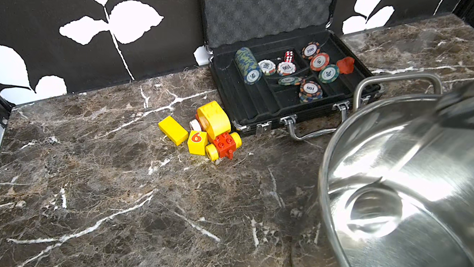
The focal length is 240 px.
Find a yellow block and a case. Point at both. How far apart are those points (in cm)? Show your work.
Yellow block: at (168, 125), depth ~ 45.9 cm
Case: at (269, 1), depth ~ 49.4 cm
Gap across the image ~ 31.4 cm
Depth gap = 49.4 - 45.9 = 3.5 cm
Straight-line distance = sqrt(gap across the image**2 + depth gap**2) = sqrt(31.4**2 + 3.5**2) = 31.6 cm
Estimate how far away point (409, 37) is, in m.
0.592
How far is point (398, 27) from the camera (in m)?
0.615
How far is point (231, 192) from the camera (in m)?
0.398
